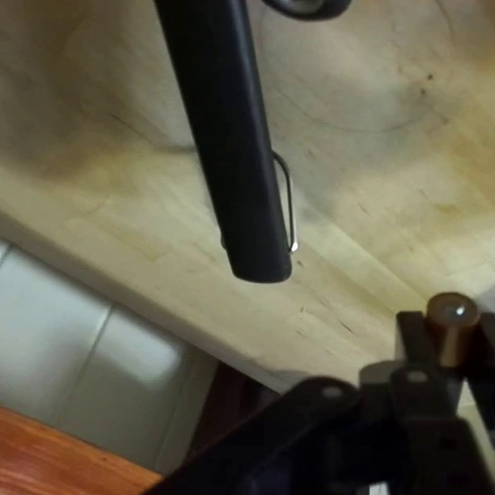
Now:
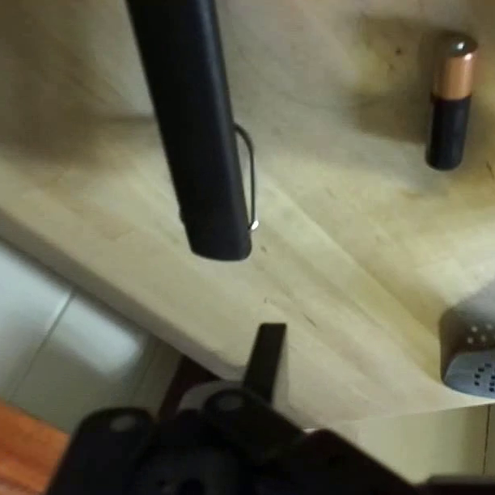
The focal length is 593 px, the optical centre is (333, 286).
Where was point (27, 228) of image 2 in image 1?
[68, 253]
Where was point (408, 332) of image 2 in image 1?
hidden
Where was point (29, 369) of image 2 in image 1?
[76, 384]
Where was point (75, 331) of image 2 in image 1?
[117, 344]
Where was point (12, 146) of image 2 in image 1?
[54, 179]
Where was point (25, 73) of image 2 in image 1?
[66, 112]
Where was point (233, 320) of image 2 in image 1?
[270, 330]
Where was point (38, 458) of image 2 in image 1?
[105, 481]
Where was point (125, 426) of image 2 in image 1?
on the gripper
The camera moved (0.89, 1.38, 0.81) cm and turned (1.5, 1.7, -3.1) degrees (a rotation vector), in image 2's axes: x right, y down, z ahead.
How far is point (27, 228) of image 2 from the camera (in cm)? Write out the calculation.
In image 1: (68, 253)
Lens distortion: small
Without the rotation = (68, 253) rotated by (-1.5, -1.7, 3.1) degrees = (49, 253)
Parallax in y = 253 − 228 = 25 px
Pixels from centre = 253 − 286 = -33 px
Depth = (focal length × move down − pixels from centre × move ahead) / parallax = (593 × 1.38 − (-33) × 0.81) / 25 = (818.34 − (-26.73)) / 25 = 845.07 / 25 = 33.8 cm
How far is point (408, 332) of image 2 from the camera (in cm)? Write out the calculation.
In image 1: hidden, so can't triangulate
Estimated depth ≈ 33.8 cm
